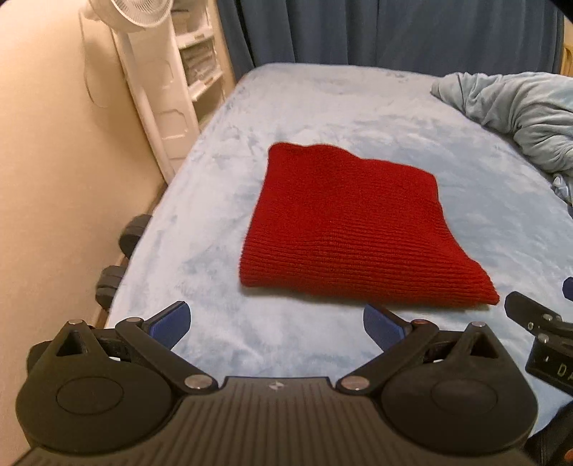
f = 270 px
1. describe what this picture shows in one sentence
A folded red knitted item lies on a bed with a light blue sheet, with black gripper parts in the foreground and a white fan in the back left.
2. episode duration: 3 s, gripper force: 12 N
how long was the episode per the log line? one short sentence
The episode lasted 3 s.
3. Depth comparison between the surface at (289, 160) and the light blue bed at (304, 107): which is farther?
The light blue bed at (304, 107).
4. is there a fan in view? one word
Yes
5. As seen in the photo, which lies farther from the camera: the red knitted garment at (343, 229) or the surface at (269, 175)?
The surface at (269, 175).
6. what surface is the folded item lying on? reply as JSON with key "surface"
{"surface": "bed"}
